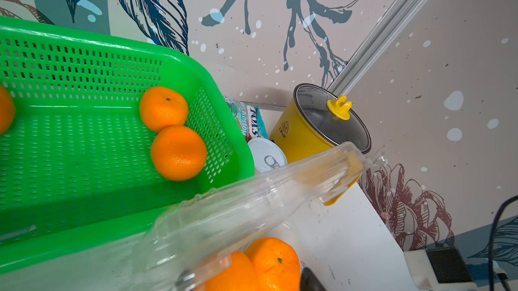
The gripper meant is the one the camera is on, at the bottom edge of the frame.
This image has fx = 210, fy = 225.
How far is the lid at x=337, y=130 from where the fingertips are? Reply in plain English. Answer: Measured at the fingertips, my distance to the lid at x=337, y=130 is 312 millimeters.
To get my fingers lined up with the green basket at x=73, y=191, which way and how far do I move sideways? Reply in plain English. Answer: The left/right displacement of the green basket relative to the tool tip is 204 millimeters to the left.
How far must the arm move sideways so the gripper is aligned with the container at x=311, y=130? Reply in plain English. Answer: Lining my fingers up with the container at x=311, y=130 takes a sideways move of 108 millimeters to the right.
